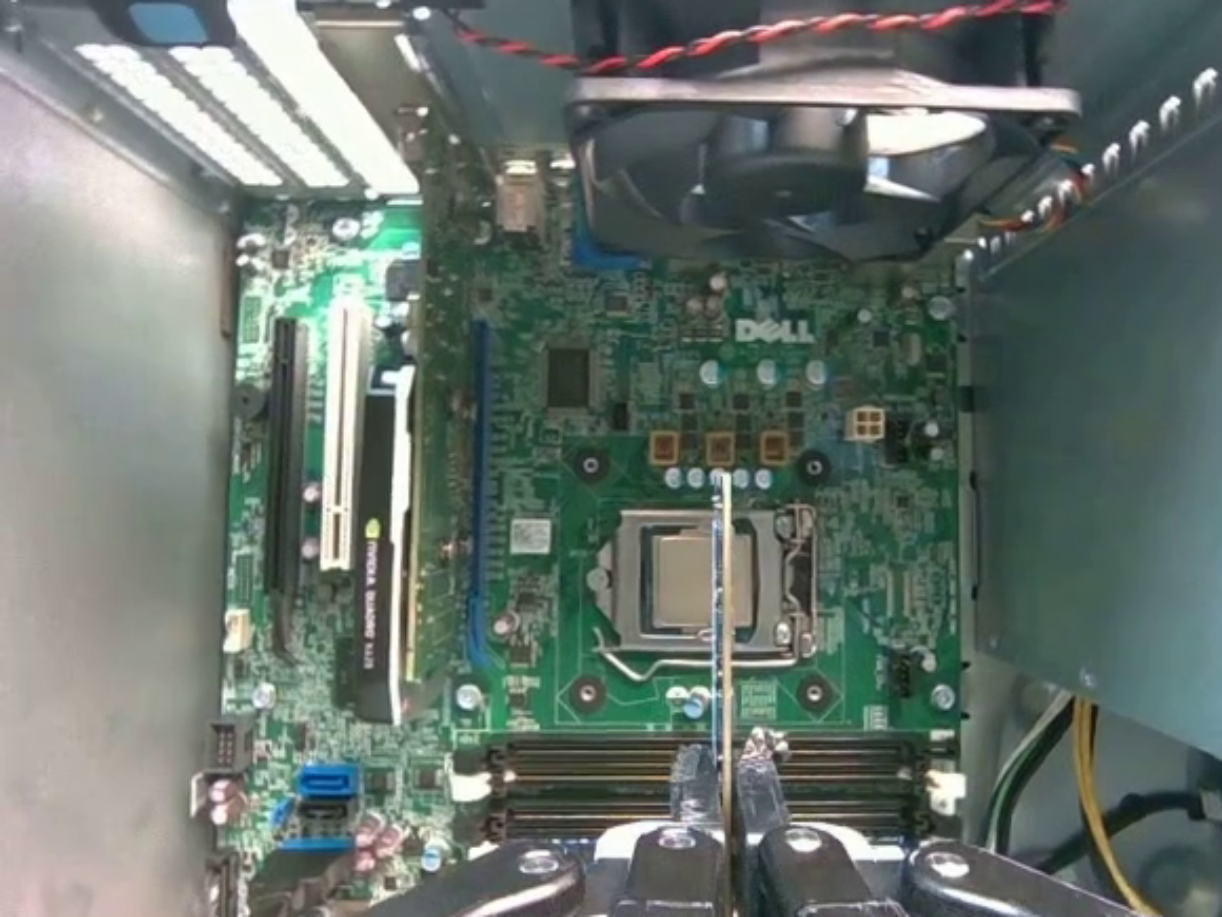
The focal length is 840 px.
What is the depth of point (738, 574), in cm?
27.2
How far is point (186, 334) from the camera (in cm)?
26.0
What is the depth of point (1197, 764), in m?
0.29
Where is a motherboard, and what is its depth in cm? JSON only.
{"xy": [494, 412], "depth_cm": 28.1}
